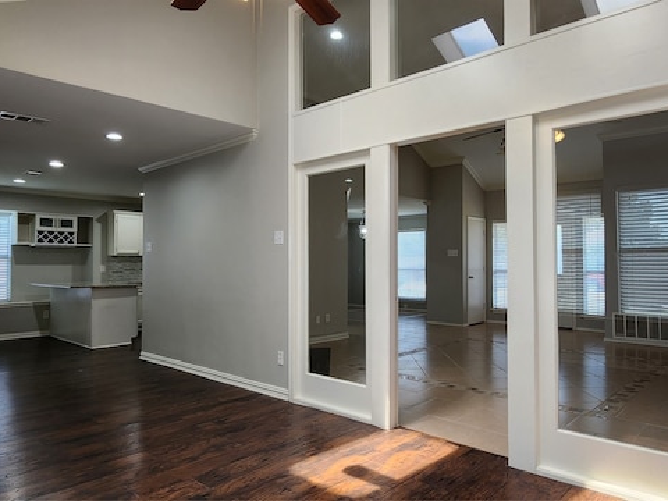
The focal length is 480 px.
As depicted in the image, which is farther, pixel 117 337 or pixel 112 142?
pixel 117 337

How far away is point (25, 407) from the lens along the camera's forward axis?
4.24 meters

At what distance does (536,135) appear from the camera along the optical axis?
2674 millimetres

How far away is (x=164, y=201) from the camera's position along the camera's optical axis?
19.4ft

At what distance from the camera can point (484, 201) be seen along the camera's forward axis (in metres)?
8.94

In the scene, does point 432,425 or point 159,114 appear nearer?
point 432,425

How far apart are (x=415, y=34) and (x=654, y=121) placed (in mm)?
1726

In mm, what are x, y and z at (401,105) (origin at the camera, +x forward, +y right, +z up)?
(3320, 478, 1020)

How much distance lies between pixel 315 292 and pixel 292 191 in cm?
89

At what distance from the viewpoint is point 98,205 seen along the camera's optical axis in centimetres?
933

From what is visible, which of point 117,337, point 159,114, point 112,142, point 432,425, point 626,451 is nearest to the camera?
point 626,451

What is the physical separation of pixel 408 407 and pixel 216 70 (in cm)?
329

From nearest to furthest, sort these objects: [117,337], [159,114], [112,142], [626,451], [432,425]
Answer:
[626,451] < [432,425] < [159,114] < [112,142] < [117,337]

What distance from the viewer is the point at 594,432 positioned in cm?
251

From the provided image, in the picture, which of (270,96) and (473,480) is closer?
(473,480)

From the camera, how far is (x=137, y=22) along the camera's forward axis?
371 cm

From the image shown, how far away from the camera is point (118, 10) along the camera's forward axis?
3.62m

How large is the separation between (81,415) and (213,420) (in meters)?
1.12

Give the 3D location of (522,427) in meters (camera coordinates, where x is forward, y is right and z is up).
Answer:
(2.65, 1.08, -1.02)

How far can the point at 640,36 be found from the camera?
225 centimetres

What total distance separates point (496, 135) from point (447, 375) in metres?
3.94

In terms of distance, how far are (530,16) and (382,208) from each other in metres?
1.52

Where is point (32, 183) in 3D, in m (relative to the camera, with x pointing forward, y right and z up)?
(7.74, -4.61, 1.04)
